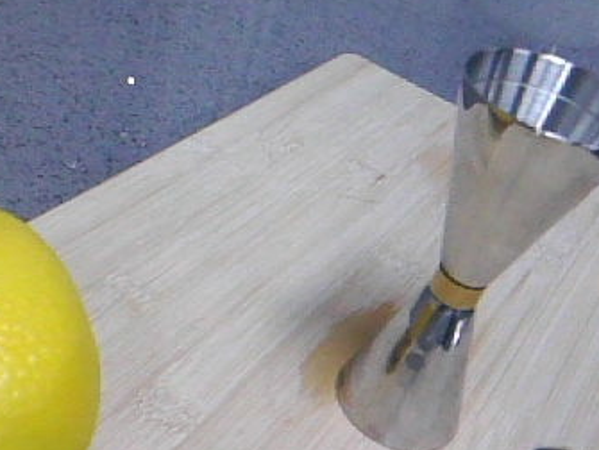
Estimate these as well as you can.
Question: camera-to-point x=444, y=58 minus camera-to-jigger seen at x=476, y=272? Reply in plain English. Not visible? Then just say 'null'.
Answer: Point x=444, y=58 sits deeper in the scene than the jigger seen at x=476, y=272, by 328 millimeters.

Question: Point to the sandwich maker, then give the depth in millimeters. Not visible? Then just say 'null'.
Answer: null

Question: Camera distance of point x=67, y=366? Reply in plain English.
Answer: Judging by eye, point x=67, y=366 is 194 millimeters from the camera.

